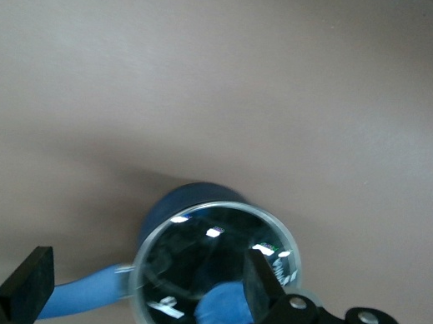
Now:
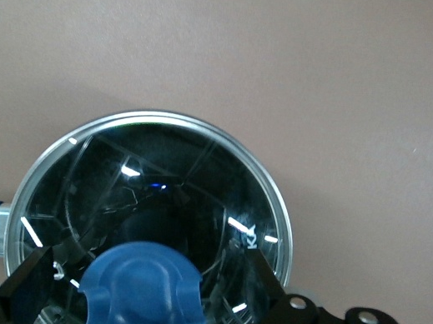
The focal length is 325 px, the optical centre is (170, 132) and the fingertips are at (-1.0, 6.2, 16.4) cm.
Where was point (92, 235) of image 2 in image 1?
[181, 276]
